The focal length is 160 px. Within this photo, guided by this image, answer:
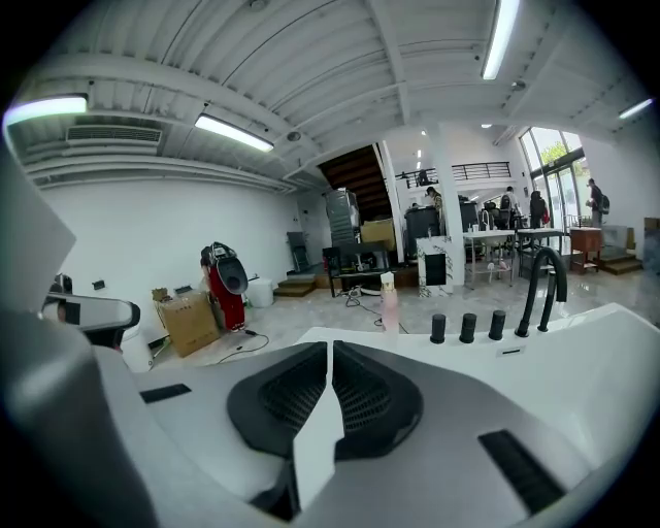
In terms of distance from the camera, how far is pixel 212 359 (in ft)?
3.930

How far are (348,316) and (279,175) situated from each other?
11.395ft

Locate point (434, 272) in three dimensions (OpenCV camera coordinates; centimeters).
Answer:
(134.0, 8.9, 181.1)

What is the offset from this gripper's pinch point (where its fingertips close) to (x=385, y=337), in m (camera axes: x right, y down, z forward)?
(0.197, 0.203, 0.403)

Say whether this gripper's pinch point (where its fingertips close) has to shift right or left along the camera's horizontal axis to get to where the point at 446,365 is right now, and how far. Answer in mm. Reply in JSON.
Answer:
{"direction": "right", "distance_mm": 309}

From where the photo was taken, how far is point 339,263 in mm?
2809

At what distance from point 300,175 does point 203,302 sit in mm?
3216

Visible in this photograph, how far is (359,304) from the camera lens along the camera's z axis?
2118 mm

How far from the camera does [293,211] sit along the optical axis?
4221mm

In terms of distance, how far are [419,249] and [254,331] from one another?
7.692 feet

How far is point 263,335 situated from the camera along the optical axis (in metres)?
1.629

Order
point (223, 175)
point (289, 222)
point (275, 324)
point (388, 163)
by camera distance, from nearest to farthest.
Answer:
point (275, 324) < point (223, 175) < point (388, 163) < point (289, 222)

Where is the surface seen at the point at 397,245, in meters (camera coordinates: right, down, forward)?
(1.132, -0.343, 2.546)

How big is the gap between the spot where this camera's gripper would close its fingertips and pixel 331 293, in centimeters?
273.1

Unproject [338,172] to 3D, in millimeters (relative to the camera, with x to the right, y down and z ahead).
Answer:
(160, -2109, 3211)

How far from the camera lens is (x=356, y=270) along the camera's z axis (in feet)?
8.799

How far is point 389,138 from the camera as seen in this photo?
7.039ft

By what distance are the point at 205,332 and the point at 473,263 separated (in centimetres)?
354.8

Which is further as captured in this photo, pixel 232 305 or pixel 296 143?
pixel 296 143

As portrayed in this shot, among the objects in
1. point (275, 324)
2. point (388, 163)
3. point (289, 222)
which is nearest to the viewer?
point (275, 324)

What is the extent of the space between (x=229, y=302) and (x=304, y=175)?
313.2cm

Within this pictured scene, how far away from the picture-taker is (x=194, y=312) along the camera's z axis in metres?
1.392

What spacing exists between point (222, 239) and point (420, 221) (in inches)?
136.73

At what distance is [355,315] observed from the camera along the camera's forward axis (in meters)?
1.848

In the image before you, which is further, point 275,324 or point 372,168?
point 372,168

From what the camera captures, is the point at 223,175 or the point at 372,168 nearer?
the point at 223,175

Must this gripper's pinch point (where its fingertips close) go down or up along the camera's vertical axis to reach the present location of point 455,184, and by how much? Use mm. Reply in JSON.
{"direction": "up", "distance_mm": 1244}
